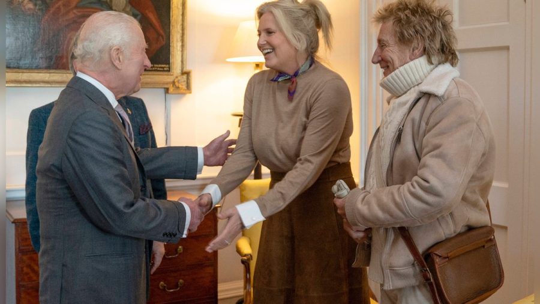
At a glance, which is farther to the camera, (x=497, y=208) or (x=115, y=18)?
(x=497, y=208)

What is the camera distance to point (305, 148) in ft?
7.79

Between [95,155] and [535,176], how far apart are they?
2096 millimetres

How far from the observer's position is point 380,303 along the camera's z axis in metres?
2.08

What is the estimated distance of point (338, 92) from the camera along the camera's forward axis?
244 centimetres

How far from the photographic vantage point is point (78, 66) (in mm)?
1905

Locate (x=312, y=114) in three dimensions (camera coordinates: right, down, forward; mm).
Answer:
(188, -164, 2395)

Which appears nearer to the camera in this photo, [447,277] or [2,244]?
[2,244]

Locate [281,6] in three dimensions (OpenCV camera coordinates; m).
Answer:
(0.05, -0.67, 2.51)

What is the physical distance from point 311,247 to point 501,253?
112 cm

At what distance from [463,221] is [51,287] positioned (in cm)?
139

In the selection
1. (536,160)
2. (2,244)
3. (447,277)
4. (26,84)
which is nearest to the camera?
(2,244)

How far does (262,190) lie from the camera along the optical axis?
362cm

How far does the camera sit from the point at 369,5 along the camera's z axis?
379 centimetres

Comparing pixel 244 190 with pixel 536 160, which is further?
pixel 244 190

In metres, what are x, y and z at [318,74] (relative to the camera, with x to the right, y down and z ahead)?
(0.22, -0.36, 2.50)

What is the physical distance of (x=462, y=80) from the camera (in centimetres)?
179

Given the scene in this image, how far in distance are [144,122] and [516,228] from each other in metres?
1.96

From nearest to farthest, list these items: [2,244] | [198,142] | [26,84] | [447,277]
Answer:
[2,244] < [447,277] < [26,84] < [198,142]

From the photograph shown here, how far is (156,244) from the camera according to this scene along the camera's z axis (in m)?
2.46

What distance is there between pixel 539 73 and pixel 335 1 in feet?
6.33

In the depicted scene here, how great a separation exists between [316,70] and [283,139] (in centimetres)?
36

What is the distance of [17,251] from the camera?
3086mm
